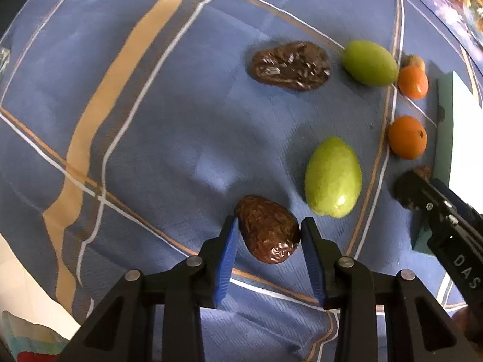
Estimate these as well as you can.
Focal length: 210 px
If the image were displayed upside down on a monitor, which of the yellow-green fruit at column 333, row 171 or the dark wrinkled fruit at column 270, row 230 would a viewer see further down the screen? The yellow-green fruit.
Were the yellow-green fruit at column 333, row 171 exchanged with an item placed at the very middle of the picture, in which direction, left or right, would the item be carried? Right.
